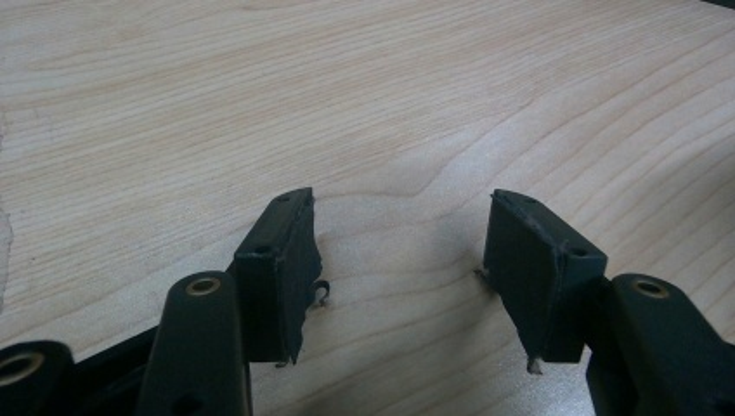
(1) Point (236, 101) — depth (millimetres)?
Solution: 135 mm.
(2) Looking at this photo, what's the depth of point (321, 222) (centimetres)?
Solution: 11.4 cm.
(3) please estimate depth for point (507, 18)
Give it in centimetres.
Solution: 15.6 cm.
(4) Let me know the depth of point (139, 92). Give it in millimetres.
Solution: 137 mm.
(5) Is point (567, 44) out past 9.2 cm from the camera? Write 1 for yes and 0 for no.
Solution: 1
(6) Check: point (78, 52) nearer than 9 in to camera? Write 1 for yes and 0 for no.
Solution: 1
